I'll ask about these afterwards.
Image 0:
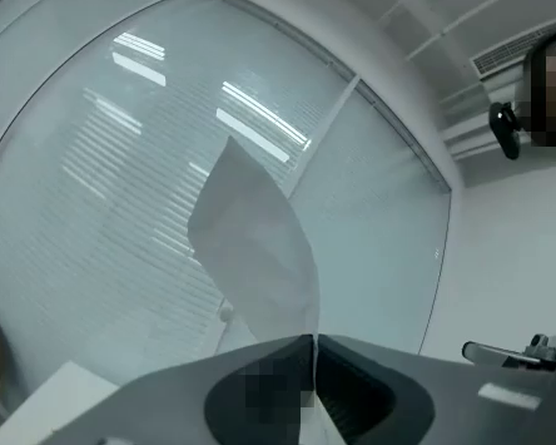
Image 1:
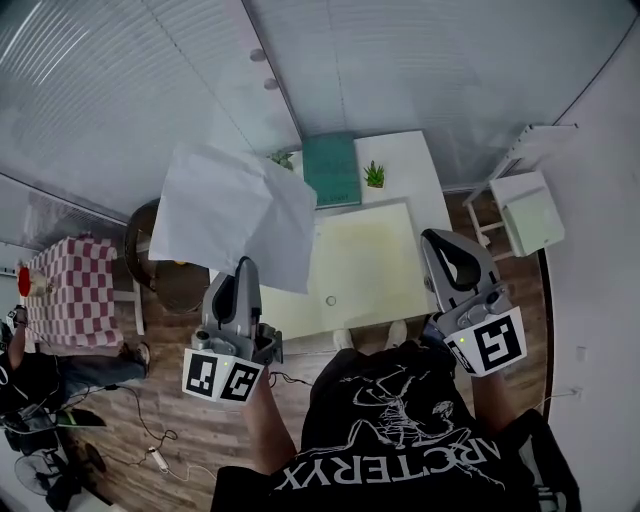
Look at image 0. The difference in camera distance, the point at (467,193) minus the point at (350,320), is 46.5 centimetres.
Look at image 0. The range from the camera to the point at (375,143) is 84.7 centimetres.
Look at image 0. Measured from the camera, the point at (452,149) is 112.7 centimetres away.
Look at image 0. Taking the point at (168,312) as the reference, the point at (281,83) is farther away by 25.0 centimetres.
